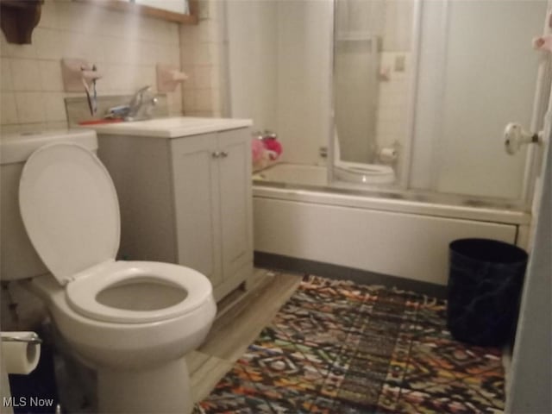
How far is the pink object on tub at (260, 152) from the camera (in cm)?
280.0
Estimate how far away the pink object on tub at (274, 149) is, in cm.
297.5
